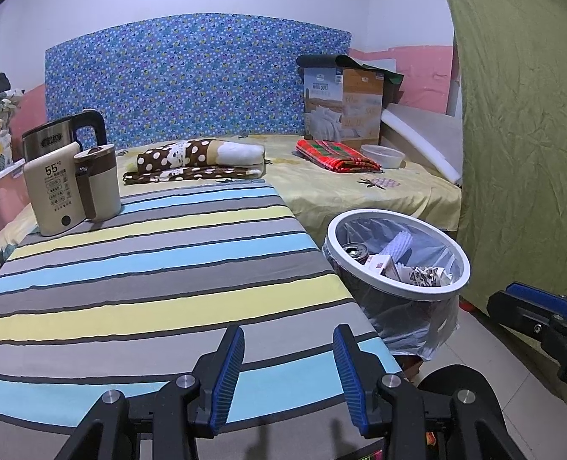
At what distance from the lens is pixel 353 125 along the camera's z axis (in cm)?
131.5

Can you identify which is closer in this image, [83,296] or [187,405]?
[187,405]

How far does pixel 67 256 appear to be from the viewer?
1.025ft

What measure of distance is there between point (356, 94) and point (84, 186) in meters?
1.289

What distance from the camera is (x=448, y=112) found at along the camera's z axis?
41.56 inches

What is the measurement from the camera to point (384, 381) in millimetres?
69

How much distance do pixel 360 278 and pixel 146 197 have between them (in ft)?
1.509

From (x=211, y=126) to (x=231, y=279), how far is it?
1.390 meters

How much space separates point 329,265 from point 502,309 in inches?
9.29

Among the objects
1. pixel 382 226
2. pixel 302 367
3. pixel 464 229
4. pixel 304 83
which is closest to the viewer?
pixel 302 367

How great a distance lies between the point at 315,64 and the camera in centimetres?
124.5

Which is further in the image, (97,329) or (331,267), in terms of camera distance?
(331,267)

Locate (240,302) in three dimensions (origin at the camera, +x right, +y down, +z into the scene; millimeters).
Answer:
(-46, 75, 263)

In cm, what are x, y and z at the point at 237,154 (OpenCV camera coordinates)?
(-15.2, -25.5, 84.7)

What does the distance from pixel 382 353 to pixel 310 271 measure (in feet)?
0.448

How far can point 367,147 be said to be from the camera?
4.273 ft

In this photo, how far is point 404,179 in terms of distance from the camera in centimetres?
102.1

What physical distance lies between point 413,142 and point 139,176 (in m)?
1.272

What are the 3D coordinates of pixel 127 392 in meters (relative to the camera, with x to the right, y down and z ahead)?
(-0.130, 0.127, 0.155)

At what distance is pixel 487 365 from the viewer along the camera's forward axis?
673 millimetres

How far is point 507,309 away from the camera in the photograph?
102 millimetres

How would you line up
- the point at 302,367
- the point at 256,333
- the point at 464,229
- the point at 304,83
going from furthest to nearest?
the point at 304,83 > the point at 464,229 > the point at 256,333 > the point at 302,367
